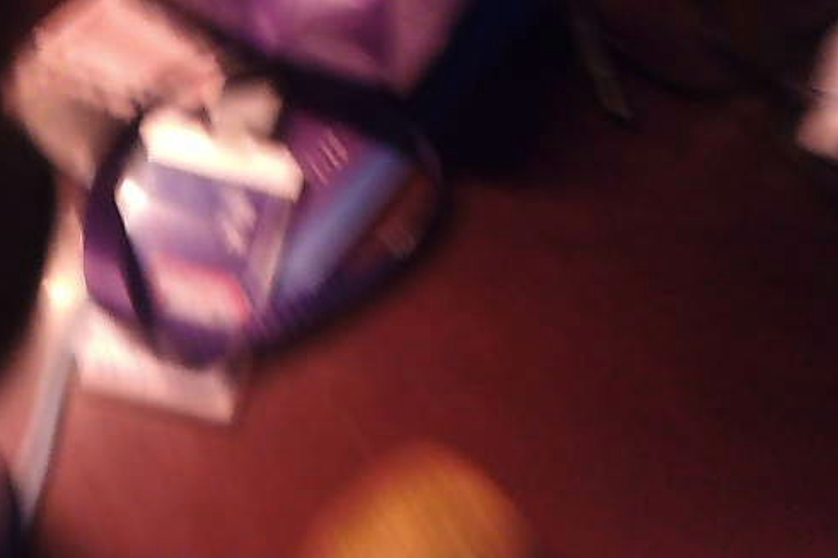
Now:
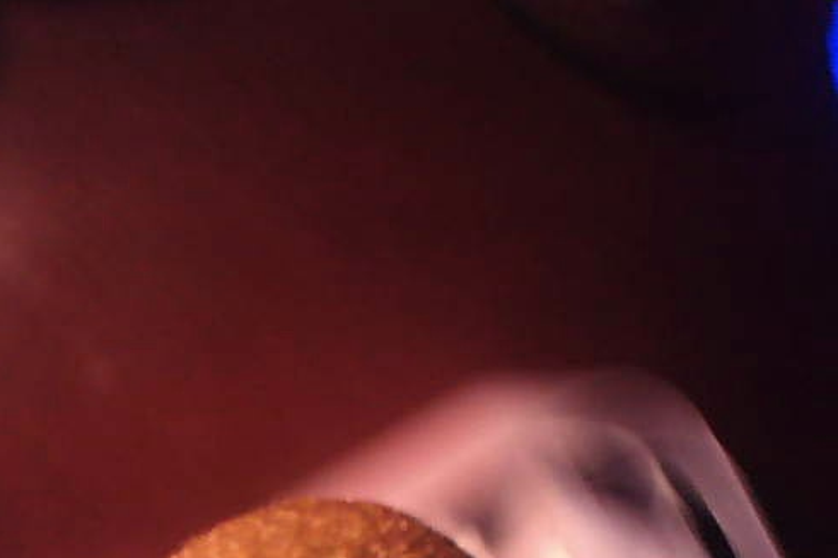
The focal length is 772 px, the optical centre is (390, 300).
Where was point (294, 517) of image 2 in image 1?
moved
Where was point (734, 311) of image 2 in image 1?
out of view
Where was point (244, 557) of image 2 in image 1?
moved
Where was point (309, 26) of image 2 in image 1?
[720, 255]
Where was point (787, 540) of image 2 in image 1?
out of view
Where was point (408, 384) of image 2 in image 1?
out of view
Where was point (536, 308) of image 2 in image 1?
out of view
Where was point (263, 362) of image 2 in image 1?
[678, 542]
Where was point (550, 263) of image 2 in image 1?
out of view
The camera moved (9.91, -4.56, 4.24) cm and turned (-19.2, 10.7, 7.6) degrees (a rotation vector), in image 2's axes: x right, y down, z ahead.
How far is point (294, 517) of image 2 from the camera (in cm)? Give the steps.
In image 1: it moved, so can't triangulate
Depth ≈ 10.3 cm
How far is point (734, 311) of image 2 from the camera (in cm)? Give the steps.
In image 1: out of view, so can't triangulate
Depth ≈ 32.7 cm
